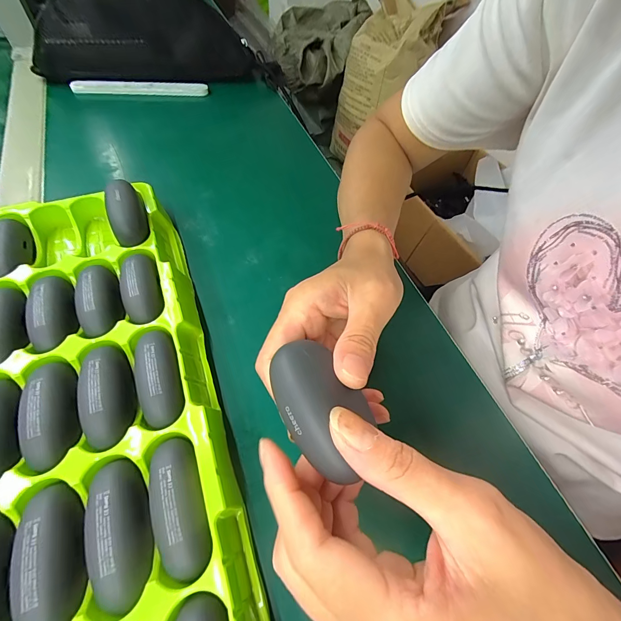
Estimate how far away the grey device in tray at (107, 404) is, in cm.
19.8
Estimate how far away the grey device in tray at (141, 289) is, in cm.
24.4
